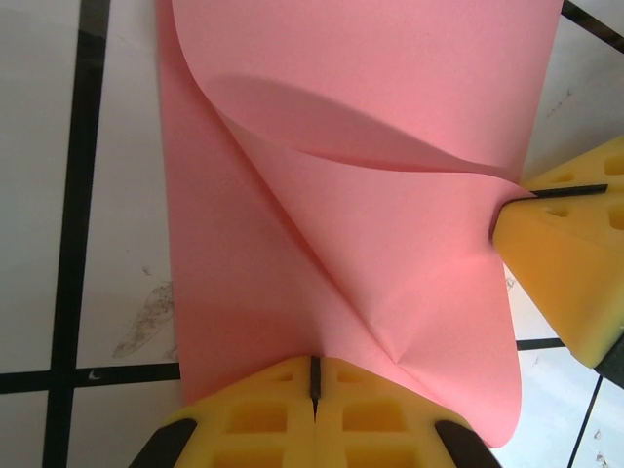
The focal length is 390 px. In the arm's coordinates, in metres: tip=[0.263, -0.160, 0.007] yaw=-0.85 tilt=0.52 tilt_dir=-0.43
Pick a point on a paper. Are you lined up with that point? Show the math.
Paper: at (336, 195)
Where the gripper would land: (316, 376)
Error right in the image: about 0.003 m
Error up in the image: about 0.045 m
Image right, in the arm's axes = (cos(yaw), sin(yaw)) = (cos(-0.85), sin(-0.85)) = (0.660, -0.751)
Image up, in the arm's axes = (-sin(yaw), cos(yaw)) = (0.751, 0.660)
Move = error right * image right + error up * image up = 0.003 * (0.660, -0.751) + 0.045 * (0.751, 0.660) = (0.036, 0.027) m
New position = tip + move = (0.263, -0.160) + (0.036, 0.027) = (0.299, -0.133) m
Distance to move = sqrt(0.036^2 + 0.027^2) = 0.045 m
Lined up (within 0.02 m)? 0.045 >= 0.02, so no
